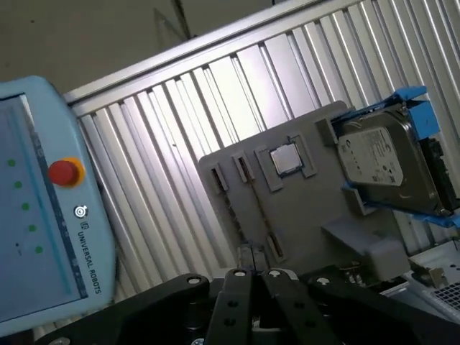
Operator: Direction check: does moving the light blue teach pendant located at (35,201) to the silver hard drive located at (387,162) mean going left or right in the image?
Robot: right
Operator: Would a person carrying the silver hard drive located at (387,162) over to the small square chip located at (285,159) have to move it toward the right or the left side of the photo?
Robot: left
Operator: To get the light blue teach pendant located at (35,201) over to the grey fixture tray located at (309,208), would it have to go right or left in the image?
Robot: right
Operator: Is the small square chip located at (285,159) less wide than 1 cm?
Robot: no
